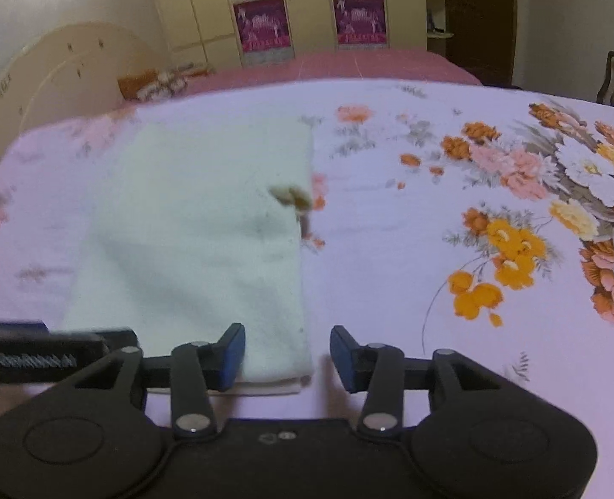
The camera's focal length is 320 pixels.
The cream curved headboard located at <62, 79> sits 971 mm from the camera.
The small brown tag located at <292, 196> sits 263 mm from the camera.
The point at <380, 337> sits 182 mm from the camera.
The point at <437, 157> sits 314 mm from the camera.
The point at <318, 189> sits 284 mm from the camera.
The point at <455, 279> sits 205 mm from the camera.
